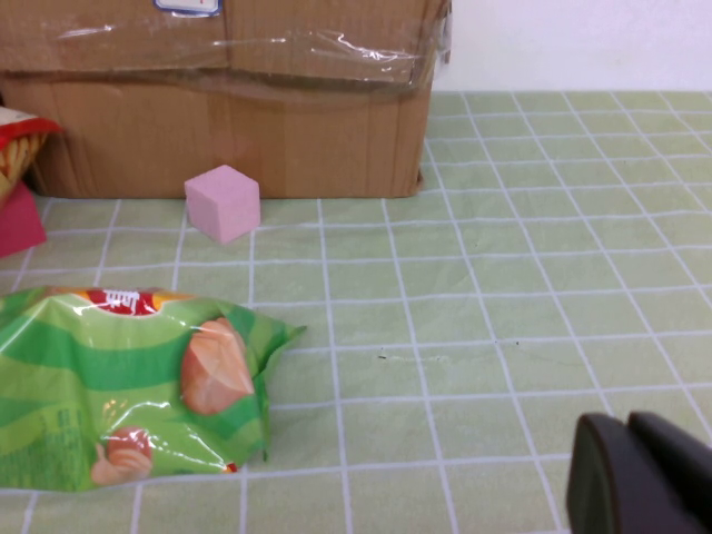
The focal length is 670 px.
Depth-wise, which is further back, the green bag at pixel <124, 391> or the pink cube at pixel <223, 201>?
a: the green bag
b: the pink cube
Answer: b
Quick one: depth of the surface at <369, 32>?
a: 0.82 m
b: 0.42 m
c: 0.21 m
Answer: b
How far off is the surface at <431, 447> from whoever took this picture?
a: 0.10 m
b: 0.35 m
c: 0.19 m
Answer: b
